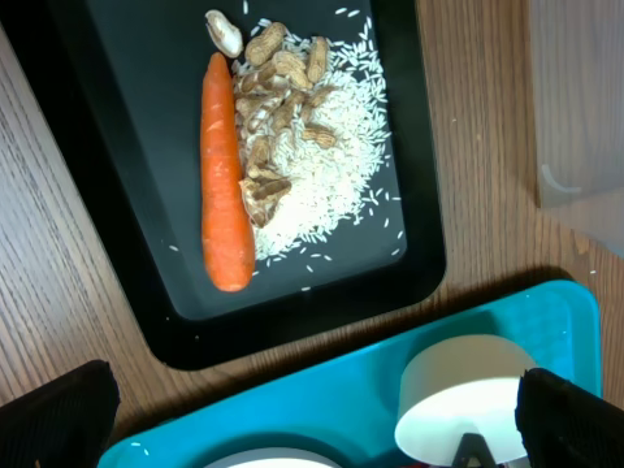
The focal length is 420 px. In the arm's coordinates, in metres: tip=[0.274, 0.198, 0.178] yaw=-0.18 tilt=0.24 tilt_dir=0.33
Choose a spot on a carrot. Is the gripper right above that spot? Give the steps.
Carrot: pixel (226, 225)
Spot straight below the gripper: (258, 203)
Error right in the image: about -0.018 m
Error up in the image: about -0.011 m
Image right, in the arm's axes = (cos(yaw), sin(yaw)) = (cos(-0.18), sin(-0.18)) = (0.984, -0.179)
Image up, in the arm's axes = (-sin(yaw), cos(yaw)) = (0.179, 0.984)
Move = error right * image right + error up * image up = -0.018 * (0.984, -0.179) + (-0.011) * (0.179, 0.984) = (-0.020, -0.008) m
New position = tip + move = (0.274, 0.198) + (-0.020, -0.008) = (0.254, 0.190) m
Length of the move = sqrt((-0.020)^2 + (-0.008)^2) = 0.022 m
Lined up (within 0.02 m)? 0.022 >= 0.02, so no
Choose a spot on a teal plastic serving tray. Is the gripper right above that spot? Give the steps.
Teal plastic serving tray: pixel (324, 411)
Spot straight below the gripper: (258, 203)
Error right in the image: about 0.047 m
Error up in the image: about -0.181 m
Image right, in the arm's axes = (cos(yaw), sin(yaw)) = (cos(-0.18), sin(-0.18)) = (0.984, -0.179)
Image up, in the arm's axes = (-sin(yaw), cos(yaw)) = (0.179, 0.984)
Move = error right * image right + error up * image up = 0.047 * (0.984, -0.179) + (-0.181) * (0.179, 0.984) = (0.014, -0.187) m
New position = tip + move = (0.274, 0.198) + (0.014, -0.187) = (0.288, 0.011) m
Length of the move = sqrt(0.014^2 + (-0.187)^2) = 0.188 m
Lined up (within 0.02 m)? 0.188 >= 0.02, so no
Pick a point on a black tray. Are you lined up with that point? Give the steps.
Black tray: pixel (113, 53)
Spot straight below the gripper: (258, 203)
Error right in the image: about -0.073 m
Error up in the image: about 0.080 m
Image right, in the arm's axes = (cos(yaw), sin(yaw)) = (cos(-0.18), sin(-0.18)) = (0.984, -0.179)
Image up, in the arm's axes = (-sin(yaw), cos(yaw)) = (0.179, 0.984)
Move = error right * image right + error up * image up = -0.073 * (0.984, -0.179) + 0.080 * (0.179, 0.984) = (-0.058, 0.092) m
New position = tip + move = (0.274, 0.198) + (-0.058, 0.092) = (0.216, 0.290) m
Length of the move = sqrt((-0.058)^2 + 0.092^2) = 0.109 m
Lined up (within 0.02 m)? 0.109 >= 0.02, so no
